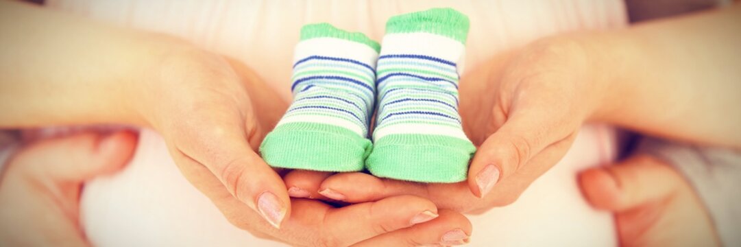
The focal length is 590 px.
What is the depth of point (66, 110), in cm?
36.4
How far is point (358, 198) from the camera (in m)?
0.253
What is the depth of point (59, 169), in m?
0.365
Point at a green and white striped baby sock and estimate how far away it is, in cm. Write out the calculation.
Position in the image: (421, 99)
Opposite edges: (417, 181), (426, 10)
Size in the image = sqrt((426 - 417)^2 + (181 - 10)^2) = 171 px
True size ≈ 8.5 cm
Distance = focal length * true size / size in the image = 590 * 8.5 / 171 = 29.3 cm
